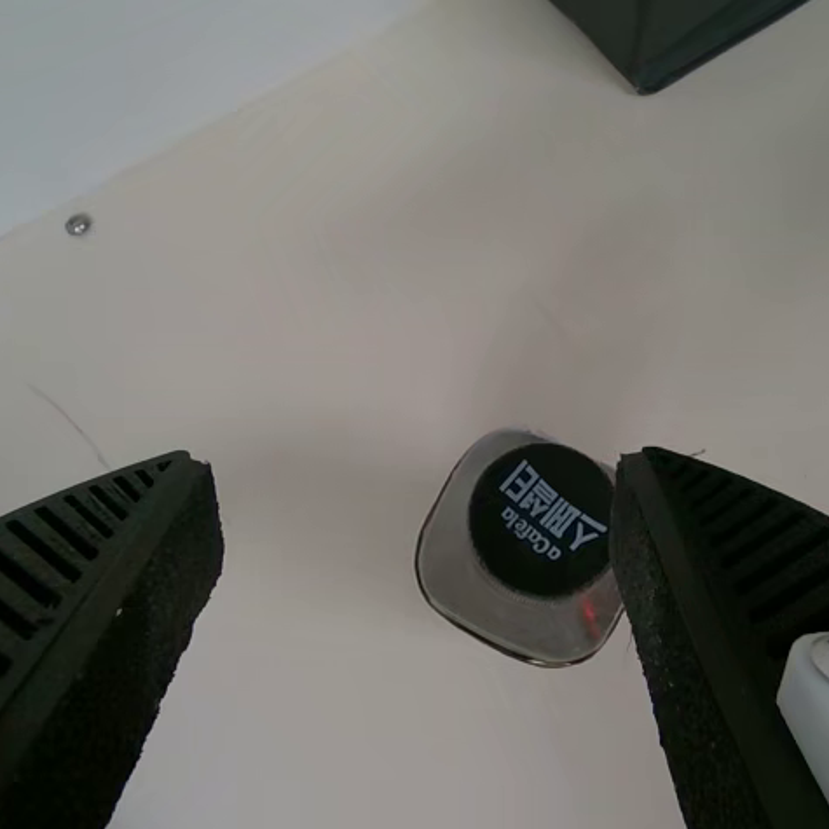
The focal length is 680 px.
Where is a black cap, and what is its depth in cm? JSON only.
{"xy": [540, 506], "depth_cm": 16.7}
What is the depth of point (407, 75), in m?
0.411
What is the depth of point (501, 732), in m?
0.305
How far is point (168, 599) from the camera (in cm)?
9.7
